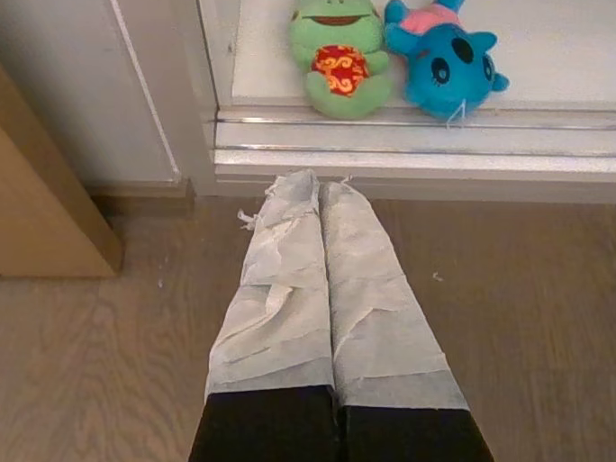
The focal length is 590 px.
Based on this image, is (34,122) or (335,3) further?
(335,3)

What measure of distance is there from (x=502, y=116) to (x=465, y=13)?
0.17 meters

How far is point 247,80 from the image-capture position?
0.80 metres

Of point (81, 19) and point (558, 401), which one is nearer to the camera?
point (81, 19)

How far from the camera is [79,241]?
62.5 cm

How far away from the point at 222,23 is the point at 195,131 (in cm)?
14.4

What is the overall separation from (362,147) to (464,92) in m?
0.14

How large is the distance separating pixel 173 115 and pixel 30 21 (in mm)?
182

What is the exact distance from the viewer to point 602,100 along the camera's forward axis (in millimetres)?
799

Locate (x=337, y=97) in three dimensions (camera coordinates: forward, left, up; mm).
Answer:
(725, -34, 165)

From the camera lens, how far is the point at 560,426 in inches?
27.67

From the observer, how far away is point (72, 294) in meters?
0.75

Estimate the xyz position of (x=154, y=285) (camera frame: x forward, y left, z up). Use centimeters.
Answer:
(75.7, 20.3, -7.1)

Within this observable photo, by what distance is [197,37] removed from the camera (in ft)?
2.04

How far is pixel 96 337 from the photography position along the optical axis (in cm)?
72.7

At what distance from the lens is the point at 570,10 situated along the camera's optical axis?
2.815ft

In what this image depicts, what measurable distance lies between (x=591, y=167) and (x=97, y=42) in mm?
607

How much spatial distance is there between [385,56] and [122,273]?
1.452 feet

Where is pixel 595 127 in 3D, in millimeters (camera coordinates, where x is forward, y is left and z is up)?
(786, -369, 135)

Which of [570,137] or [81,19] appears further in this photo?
[570,137]

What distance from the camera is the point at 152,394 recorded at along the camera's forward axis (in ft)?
2.30
